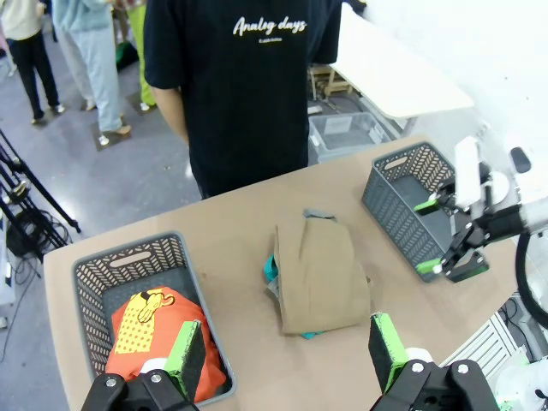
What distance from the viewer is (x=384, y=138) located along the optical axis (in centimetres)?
206.6

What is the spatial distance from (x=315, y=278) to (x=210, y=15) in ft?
1.726

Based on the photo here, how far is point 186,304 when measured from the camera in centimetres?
47.5

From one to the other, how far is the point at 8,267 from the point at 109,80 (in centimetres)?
129.8

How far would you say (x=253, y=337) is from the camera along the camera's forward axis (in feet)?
1.799

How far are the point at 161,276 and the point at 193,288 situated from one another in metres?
0.075

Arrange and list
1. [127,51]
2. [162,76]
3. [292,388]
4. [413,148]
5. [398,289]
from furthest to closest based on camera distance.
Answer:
[127,51] > [413,148] > [398,289] > [162,76] > [292,388]

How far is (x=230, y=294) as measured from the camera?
0.595m

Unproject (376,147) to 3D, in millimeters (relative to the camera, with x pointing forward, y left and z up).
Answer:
(891, -312, 173)

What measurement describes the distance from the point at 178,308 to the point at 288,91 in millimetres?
522

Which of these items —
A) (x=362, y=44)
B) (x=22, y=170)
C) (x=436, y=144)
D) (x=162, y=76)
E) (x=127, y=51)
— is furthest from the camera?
(x=127, y=51)

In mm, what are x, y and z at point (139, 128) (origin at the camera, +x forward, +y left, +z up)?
(2131, 996, 570)

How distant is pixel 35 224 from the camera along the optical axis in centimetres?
155.0

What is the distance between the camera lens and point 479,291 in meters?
0.626

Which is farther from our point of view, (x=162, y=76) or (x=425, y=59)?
(x=425, y=59)

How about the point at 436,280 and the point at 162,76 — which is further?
the point at 436,280

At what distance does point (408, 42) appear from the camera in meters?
1.862

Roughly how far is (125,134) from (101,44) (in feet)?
2.407

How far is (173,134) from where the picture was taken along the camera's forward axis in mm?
2112

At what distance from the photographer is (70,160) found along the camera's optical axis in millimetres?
1906

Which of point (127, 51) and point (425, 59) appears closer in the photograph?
point (425, 59)

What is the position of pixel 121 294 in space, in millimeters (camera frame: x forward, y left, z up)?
(568, 310, -184)

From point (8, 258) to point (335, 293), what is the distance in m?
1.797
